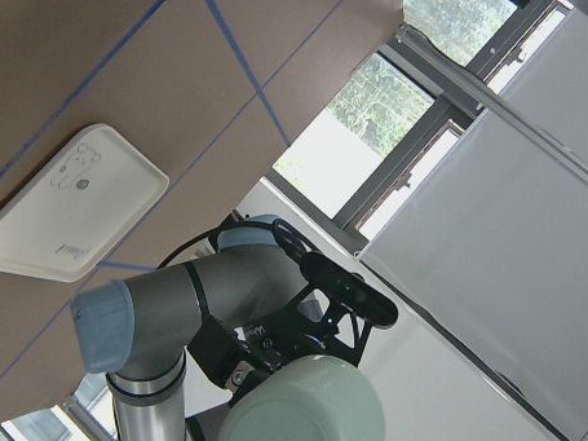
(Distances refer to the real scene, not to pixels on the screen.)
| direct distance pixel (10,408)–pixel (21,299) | 41.5 centimeters. |
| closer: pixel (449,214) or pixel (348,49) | Pixel (348,49). |
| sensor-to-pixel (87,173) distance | 77.9 centimeters. |
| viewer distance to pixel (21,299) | 89.5 centimeters. |
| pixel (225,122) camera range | 101.7 centimeters. |
